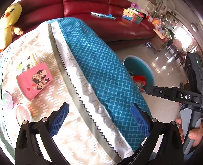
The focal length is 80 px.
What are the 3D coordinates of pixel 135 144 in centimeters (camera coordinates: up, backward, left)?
(-16.3, -13.9, -9.6)

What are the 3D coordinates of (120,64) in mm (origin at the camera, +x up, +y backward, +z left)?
(64, -259, -75)

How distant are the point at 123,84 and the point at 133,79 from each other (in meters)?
0.30

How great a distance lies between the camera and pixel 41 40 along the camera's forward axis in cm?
23.8

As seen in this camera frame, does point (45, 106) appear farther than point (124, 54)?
No

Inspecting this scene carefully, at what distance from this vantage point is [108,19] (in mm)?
687

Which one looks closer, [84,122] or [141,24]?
[84,122]

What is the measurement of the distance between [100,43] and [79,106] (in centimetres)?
23.7

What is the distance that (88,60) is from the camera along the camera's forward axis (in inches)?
9.45

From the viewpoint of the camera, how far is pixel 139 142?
142mm

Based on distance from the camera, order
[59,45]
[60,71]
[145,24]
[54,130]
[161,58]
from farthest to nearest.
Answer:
[161,58], [145,24], [59,45], [60,71], [54,130]

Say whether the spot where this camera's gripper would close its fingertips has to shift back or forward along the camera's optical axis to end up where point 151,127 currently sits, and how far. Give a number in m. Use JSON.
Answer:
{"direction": "back", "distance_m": 0.074}

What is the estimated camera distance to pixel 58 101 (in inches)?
6.60

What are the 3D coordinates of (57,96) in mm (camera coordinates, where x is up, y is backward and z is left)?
(-35, -172, 104)

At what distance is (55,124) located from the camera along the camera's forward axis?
6.6 cm

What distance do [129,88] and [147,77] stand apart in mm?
318

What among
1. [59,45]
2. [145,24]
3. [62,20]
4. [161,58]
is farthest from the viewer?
[161,58]

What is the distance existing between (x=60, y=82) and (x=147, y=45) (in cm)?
202.6

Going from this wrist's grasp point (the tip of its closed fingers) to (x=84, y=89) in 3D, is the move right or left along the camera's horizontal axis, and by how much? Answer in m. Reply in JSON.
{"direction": "left", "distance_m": 0.035}

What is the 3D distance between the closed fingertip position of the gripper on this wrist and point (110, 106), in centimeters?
7.0

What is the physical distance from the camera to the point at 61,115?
8.2 cm

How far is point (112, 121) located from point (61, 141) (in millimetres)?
136

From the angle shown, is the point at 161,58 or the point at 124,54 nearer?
the point at 124,54

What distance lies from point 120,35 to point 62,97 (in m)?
0.77

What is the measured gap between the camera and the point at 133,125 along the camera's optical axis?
17.5 centimetres

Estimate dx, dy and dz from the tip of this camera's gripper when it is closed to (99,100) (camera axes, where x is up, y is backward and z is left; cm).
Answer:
(-1.0, -6.1, 0.0)

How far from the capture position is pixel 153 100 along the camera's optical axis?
0.85 metres
